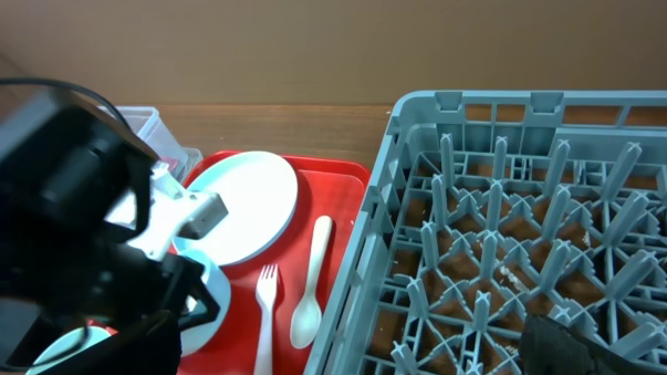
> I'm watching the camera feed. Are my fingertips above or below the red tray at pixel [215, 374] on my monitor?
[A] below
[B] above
B
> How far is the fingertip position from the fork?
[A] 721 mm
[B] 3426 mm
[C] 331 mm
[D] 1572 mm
C
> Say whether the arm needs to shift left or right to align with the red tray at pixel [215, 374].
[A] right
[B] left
B
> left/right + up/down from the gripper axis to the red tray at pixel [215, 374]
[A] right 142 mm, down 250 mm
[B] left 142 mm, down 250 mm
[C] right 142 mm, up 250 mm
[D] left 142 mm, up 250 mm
B
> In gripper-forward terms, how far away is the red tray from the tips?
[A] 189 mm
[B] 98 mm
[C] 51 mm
A
